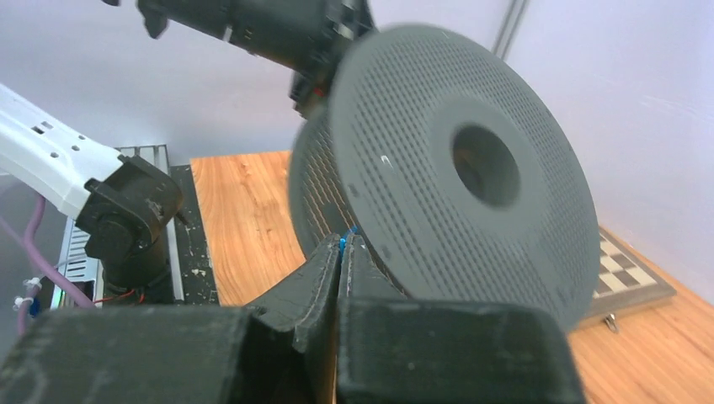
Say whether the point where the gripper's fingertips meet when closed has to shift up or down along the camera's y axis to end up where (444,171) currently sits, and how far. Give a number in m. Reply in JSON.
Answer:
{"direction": "up", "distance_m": 0.033}

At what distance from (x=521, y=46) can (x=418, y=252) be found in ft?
2.69

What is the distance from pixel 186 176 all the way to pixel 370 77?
0.52 metres

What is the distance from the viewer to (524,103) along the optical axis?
0.24m

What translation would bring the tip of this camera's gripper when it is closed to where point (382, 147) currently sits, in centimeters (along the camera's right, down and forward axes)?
(2.0, -4.3, 2.1)

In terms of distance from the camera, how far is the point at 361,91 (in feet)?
0.58

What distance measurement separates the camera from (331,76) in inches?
9.53

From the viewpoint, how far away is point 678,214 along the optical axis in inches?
23.31

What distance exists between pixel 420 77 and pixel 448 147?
0.142 ft

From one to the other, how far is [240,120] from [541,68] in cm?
63.7

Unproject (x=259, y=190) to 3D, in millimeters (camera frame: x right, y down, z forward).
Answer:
(-157, -16, 608)

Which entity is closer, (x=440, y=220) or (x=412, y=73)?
(x=440, y=220)

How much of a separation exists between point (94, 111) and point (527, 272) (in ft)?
2.19

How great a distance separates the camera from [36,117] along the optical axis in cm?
32.8

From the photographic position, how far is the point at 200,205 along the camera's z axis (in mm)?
554

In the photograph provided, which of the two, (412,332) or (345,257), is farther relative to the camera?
(345,257)

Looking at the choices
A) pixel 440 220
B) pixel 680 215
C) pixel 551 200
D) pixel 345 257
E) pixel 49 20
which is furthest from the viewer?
pixel 680 215

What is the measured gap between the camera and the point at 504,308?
0.106 ft

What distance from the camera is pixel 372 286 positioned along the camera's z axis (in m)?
0.09

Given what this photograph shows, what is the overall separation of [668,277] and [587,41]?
446 mm

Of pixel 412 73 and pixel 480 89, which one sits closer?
pixel 412 73

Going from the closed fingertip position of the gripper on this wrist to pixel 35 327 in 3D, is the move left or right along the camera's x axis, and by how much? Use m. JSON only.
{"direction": "left", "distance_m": 0.023}

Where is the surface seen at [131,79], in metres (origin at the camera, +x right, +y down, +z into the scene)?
(-0.354, -0.192, 0.571)

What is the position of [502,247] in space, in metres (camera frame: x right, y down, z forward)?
(0.075, 0.024, 0.182)

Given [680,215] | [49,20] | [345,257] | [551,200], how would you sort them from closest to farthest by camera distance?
1. [345,257]
2. [551,200]
3. [49,20]
4. [680,215]

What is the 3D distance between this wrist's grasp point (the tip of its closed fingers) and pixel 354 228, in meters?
0.01

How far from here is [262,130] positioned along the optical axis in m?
0.71
